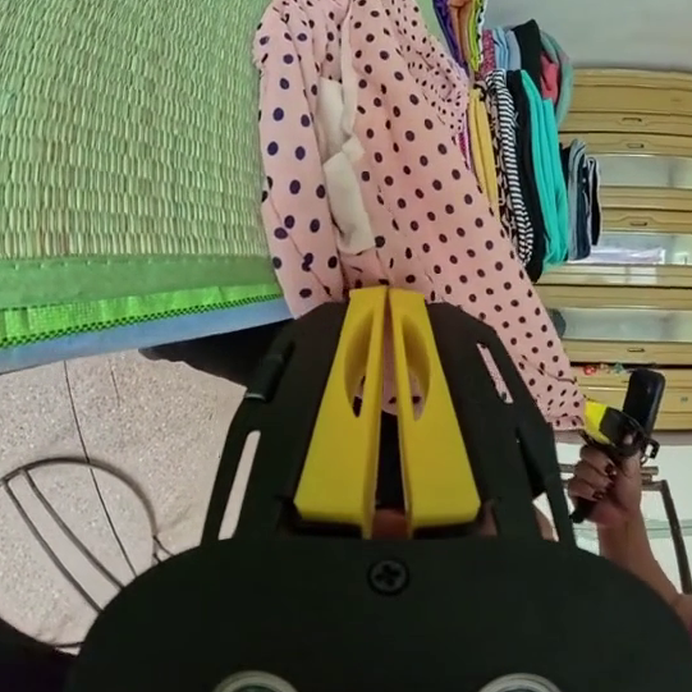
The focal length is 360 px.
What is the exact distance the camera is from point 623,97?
126.7cm

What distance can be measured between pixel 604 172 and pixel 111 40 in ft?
7.15

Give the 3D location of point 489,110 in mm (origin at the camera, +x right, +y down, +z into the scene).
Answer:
(305, -510, 633)

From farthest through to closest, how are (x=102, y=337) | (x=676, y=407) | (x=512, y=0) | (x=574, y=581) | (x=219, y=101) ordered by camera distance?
(x=676, y=407), (x=512, y=0), (x=219, y=101), (x=102, y=337), (x=574, y=581)

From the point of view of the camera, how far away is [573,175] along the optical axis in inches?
45.83

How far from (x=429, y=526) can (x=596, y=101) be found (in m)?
2.30

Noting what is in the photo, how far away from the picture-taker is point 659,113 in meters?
1.19

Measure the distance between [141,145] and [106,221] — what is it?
0.04 metres

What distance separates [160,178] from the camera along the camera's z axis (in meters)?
0.16

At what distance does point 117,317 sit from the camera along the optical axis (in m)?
0.15

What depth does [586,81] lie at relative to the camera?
1.35m

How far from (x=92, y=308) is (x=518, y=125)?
32.38 inches

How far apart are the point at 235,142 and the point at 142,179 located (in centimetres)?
8.0

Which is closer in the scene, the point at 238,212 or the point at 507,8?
the point at 238,212

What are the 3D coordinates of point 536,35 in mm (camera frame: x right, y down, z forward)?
(795, -1331, 1025)

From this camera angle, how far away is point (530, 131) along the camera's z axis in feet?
2.01

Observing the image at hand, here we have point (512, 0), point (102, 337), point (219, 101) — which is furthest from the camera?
point (512, 0)

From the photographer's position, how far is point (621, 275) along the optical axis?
5.170 feet

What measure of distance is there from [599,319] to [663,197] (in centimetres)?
79.6

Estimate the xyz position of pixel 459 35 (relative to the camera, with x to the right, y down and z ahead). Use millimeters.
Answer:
(300, -870, 734)

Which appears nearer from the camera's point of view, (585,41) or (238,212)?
(238,212)

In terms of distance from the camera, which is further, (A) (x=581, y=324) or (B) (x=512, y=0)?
(A) (x=581, y=324)

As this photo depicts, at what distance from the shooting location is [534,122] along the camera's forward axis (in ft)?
1.99
